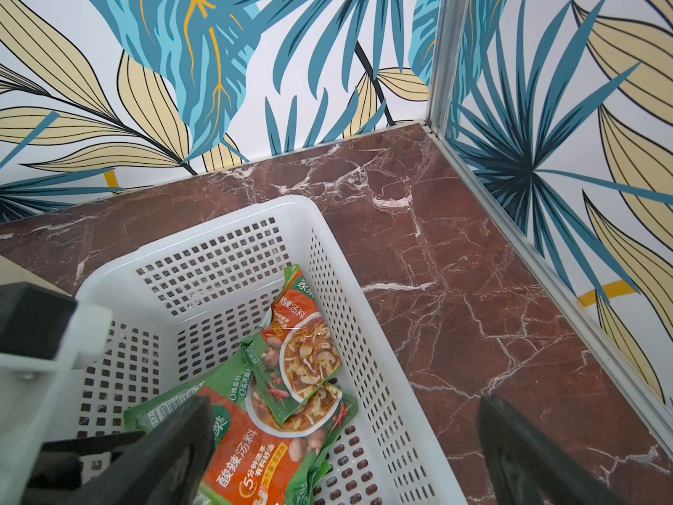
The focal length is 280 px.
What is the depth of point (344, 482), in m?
0.265
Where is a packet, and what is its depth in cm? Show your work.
Position in the image: (291, 353)
Endpoints: (247, 361), (326, 326)
Apparent size = √((326 - 247)² + (361 - 326)²) = 86 px
True size ≈ 9.4 cm
Depth = focal length · true size / apparent size = 280 · 9.4 / 86 = 30.6 cm
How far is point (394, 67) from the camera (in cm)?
55.2
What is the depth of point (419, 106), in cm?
62.2
